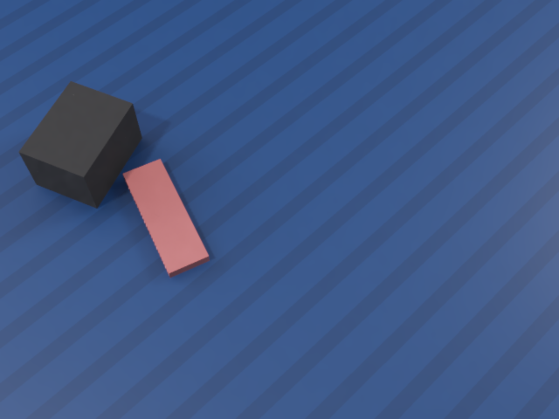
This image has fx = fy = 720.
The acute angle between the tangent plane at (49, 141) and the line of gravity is 90°.
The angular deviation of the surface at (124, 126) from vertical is 1°.
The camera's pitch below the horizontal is 60°.
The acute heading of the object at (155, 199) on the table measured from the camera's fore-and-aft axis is 27°.
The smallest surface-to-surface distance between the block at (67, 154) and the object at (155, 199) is 0.6 cm.
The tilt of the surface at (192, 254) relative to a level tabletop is 0°.
